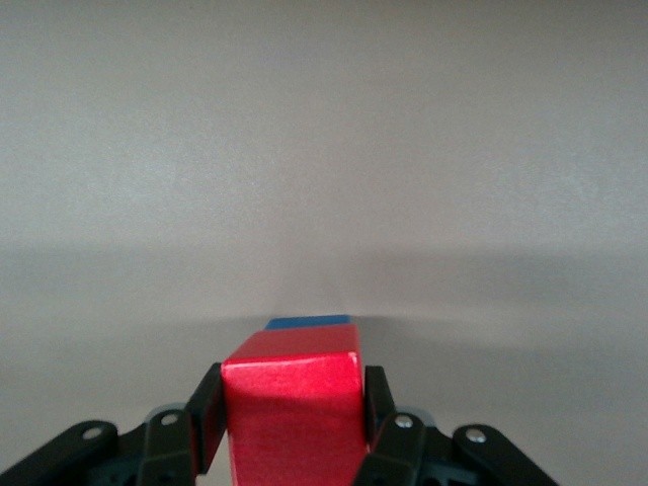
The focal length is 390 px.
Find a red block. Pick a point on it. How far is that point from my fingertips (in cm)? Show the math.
Where the fingertips would meet: at (301, 387), depth ≈ 16.4 cm
Red block: at (294, 380), depth ≈ 14.0 cm
Forward = object depth - fingertip depth = 14.0 - 16.4 = -2.4 cm
Right of the fingertips ≈ -0.1 cm
Down from the fingertips ≈ -1.1 cm
Distance = sqrt(forward^2 + right^2 + down^2) = sqrt((-2.4)^2 + (-0.1)^2 + (-1.1)^2) = 2.6 cm
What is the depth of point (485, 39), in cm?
21.7
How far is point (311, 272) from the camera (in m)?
0.23
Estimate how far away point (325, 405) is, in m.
0.14
